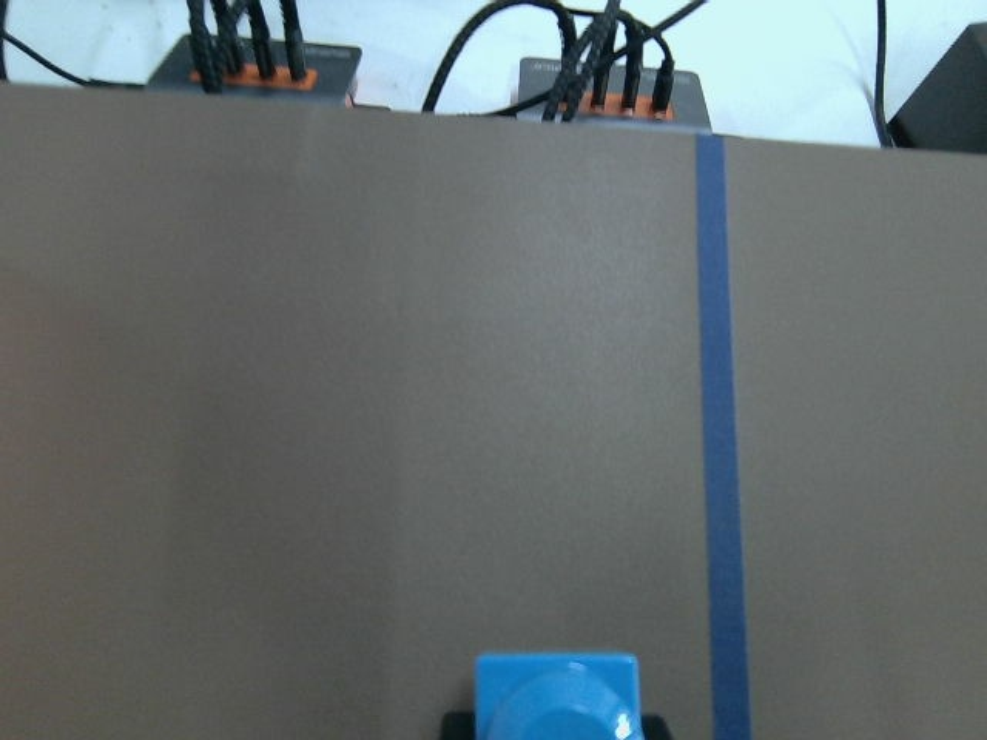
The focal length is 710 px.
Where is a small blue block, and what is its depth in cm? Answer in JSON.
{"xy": [532, 694], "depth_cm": 13.6}
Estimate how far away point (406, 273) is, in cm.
22.7
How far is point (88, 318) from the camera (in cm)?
21.6
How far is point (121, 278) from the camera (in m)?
0.221
